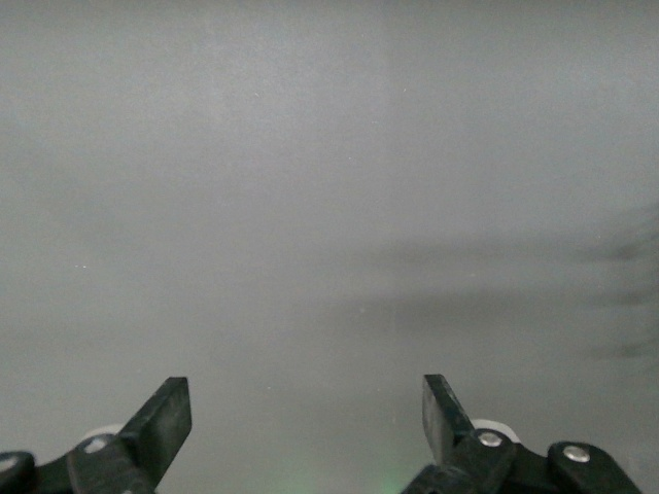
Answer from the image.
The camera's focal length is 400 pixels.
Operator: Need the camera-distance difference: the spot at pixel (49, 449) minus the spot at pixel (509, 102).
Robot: 13.8 cm.
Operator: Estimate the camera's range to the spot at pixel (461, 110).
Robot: 49.0 cm.
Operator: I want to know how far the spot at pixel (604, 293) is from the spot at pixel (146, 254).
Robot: 63.0 cm.
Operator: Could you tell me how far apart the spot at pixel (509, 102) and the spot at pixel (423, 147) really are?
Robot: 11.6 cm.
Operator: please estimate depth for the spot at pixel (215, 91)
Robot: 49.1 cm.
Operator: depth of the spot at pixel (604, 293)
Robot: 54.3 cm.
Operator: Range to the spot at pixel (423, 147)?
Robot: 50.2 cm.
